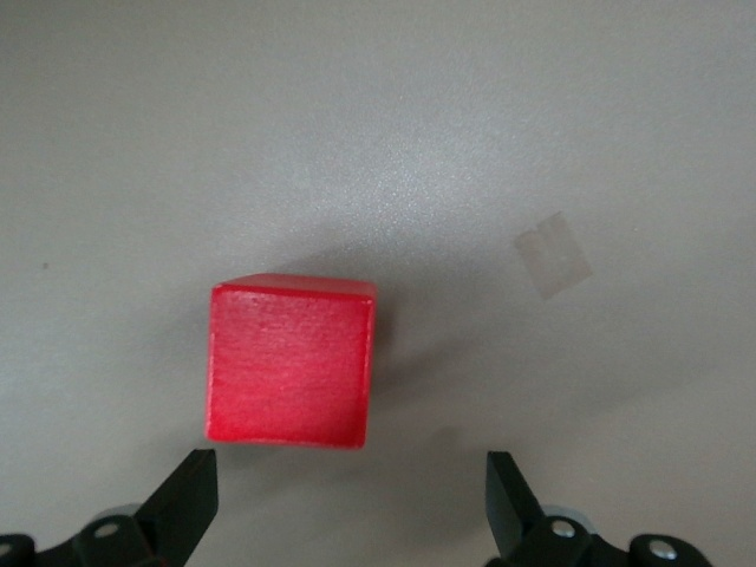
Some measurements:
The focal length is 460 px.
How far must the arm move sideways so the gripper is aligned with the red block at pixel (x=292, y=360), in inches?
Left by 0.7 inches.
